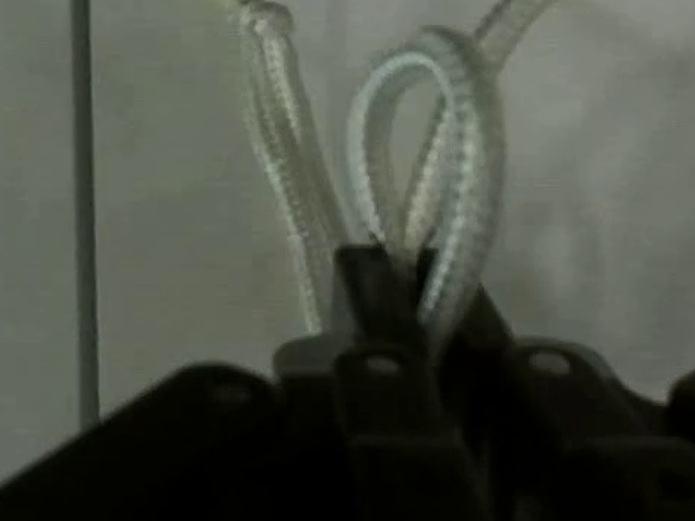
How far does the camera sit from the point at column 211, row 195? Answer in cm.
30.2
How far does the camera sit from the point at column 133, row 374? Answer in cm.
28.8
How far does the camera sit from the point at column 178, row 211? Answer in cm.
30.3
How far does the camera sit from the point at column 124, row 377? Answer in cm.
28.8
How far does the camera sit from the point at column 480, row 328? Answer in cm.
14.6
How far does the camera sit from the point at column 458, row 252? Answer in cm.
15.4
